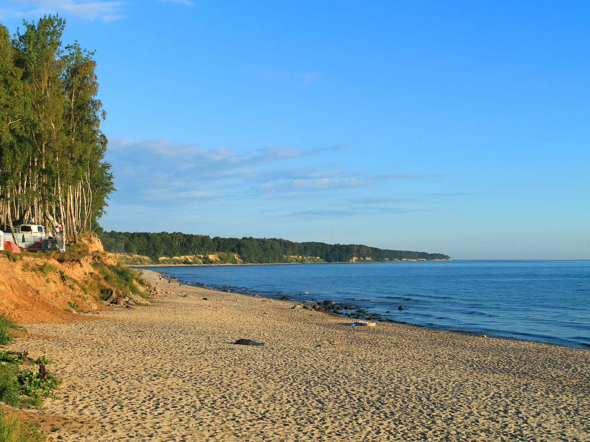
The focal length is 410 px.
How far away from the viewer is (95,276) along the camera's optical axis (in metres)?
29.9

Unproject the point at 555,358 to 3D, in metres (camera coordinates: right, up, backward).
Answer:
(12.31, -6.49, -19.30)

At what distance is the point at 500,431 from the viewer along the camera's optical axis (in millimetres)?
9779

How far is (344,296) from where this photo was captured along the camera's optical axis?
5438 cm

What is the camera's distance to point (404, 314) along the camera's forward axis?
36283mm

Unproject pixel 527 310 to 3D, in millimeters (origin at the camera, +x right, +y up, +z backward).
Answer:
(22257, -8558, -39094)

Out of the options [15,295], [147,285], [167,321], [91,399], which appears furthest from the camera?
[147,285]

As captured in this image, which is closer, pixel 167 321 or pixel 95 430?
pixel 95 430

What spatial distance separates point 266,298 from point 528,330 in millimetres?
28222

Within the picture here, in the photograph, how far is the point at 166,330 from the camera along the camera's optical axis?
21386mm

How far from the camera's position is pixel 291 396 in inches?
460

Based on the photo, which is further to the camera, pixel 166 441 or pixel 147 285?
pixel 147 285

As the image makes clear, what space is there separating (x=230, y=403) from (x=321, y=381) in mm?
3713

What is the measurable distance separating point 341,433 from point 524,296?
168 ft

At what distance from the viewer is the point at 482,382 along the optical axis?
46.9ft

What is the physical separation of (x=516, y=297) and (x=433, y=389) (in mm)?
45168

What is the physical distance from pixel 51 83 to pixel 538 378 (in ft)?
122

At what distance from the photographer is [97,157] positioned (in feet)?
131

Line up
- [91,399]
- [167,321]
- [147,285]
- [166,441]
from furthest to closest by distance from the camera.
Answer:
[147,285] > [167,321] > [91,399] > [166,441]

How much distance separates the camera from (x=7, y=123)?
25827 mm

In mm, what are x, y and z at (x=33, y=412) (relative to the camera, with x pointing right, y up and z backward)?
(-5566, -4101, -8933)

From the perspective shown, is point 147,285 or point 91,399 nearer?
point 91,399

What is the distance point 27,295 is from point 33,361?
37.7ft
